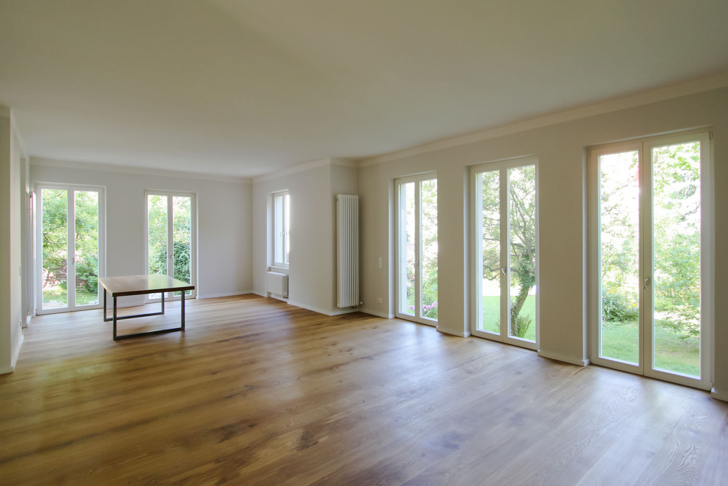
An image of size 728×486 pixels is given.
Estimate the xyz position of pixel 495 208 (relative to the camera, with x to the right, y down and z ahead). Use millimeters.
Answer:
(1607, -422, 4607)

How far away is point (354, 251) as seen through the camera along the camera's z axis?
6218 mm

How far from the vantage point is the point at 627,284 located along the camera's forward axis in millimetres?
3583

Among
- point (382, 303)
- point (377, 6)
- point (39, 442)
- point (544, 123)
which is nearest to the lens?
point (377, 6)

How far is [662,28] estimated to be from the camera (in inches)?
87.9

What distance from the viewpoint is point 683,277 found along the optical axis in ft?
10.7

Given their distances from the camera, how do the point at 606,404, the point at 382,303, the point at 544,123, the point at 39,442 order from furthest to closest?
1. the point at 382,303
2. the point at 544,123
3. the point at 606,404
4. the point at 39,442

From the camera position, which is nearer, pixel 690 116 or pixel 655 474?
pixel 655 474

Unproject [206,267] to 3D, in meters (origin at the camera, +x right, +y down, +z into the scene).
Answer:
(-3.24, 0.49, 7.74)

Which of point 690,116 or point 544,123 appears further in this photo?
point 544,123

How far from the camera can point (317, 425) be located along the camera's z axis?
2597 millimetres

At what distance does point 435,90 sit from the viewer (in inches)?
126

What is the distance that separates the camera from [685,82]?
9.98ft

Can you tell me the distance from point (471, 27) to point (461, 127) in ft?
7.24

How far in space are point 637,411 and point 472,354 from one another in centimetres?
157

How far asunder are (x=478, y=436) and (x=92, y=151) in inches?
245

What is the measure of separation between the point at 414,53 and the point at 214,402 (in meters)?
2.99

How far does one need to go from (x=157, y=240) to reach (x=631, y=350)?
7.48 metres

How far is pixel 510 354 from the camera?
412 centimetres

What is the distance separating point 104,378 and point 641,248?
507 cm

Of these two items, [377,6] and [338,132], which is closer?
[377,6]

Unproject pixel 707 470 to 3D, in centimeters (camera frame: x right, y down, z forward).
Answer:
(190, 126, 211)

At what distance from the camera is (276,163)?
6497 millimetres
